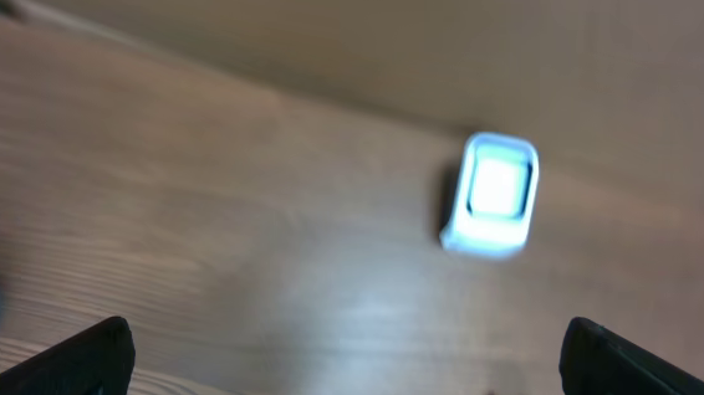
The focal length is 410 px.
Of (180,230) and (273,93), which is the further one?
(273,93)

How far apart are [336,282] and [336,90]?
264 mm

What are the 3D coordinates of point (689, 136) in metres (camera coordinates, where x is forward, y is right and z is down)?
(0.480, 0.396, -0.072)

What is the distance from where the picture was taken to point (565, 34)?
15.38 inches

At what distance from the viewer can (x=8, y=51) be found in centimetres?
51.1

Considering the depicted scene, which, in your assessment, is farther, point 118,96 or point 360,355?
point 118,96

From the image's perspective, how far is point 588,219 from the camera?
0.564 metres

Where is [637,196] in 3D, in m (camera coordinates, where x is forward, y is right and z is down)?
(0.588, 0.411, -0.001)

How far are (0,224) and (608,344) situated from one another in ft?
1.898

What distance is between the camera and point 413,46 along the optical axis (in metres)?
0.453

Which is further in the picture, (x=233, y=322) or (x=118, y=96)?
(x=118, y=96)

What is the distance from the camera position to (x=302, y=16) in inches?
17.78

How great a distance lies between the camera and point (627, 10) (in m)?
0.353

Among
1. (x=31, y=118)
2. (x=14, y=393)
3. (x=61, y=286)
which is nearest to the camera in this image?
(x=14, y=393)

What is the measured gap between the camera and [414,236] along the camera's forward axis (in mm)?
516

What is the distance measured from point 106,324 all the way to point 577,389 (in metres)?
0.102

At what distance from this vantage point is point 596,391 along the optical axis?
8.2cm

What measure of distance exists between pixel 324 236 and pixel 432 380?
208 millimetres

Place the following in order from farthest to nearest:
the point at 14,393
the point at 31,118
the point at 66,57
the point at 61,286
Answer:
1. the point at 66,57
2. the point at 31,118
3. the point at 61,286
4. the point at 14,393

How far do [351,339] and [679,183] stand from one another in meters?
0.505

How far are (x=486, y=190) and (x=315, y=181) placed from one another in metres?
0.208

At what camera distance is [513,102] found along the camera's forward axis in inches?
19.65

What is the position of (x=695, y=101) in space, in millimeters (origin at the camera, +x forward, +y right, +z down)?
(430, 361, -101)
